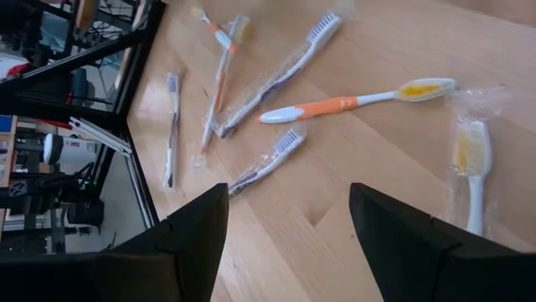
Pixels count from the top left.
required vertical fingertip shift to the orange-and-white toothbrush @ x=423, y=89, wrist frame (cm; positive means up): +3.2
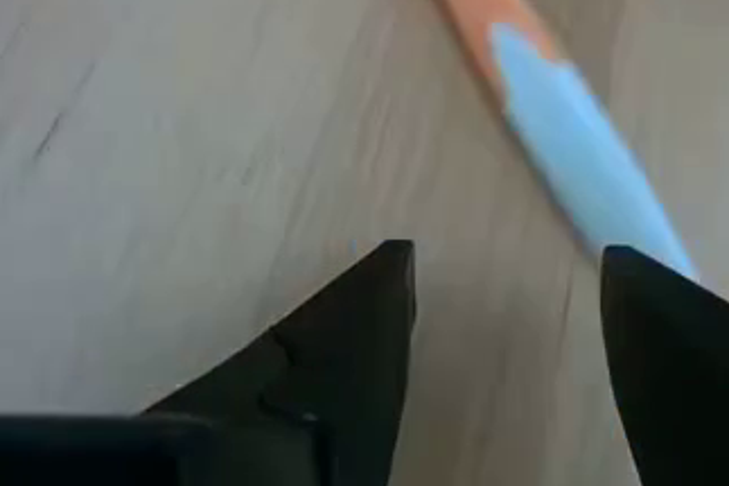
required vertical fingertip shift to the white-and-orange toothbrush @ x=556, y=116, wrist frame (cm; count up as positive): +1.7
